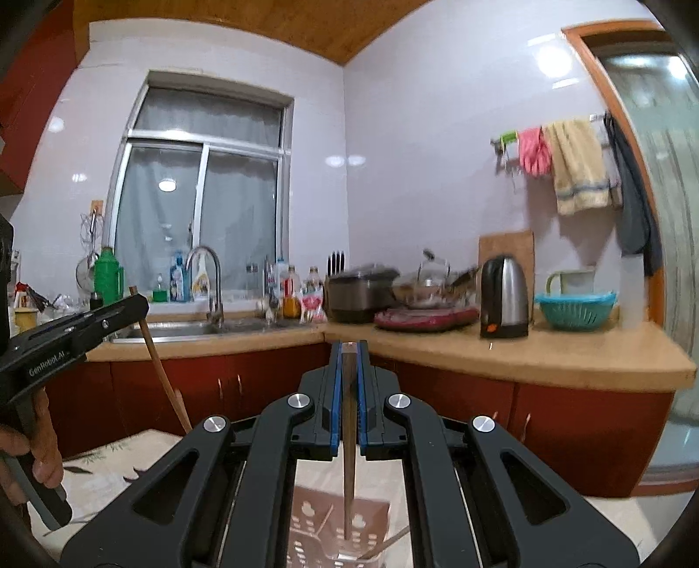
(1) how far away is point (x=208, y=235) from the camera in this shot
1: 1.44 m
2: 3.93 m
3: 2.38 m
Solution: 1
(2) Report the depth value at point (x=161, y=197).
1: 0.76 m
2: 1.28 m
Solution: 2
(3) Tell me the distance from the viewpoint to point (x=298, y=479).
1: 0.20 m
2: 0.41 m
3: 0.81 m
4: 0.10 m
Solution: 2
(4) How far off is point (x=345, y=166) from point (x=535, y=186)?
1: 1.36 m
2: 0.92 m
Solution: 1
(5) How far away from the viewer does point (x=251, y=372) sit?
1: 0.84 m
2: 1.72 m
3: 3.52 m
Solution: 1
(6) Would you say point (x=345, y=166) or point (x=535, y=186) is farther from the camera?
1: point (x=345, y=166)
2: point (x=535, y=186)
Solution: 1
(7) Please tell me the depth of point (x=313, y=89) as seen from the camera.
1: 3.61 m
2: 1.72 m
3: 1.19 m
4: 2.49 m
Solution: 2
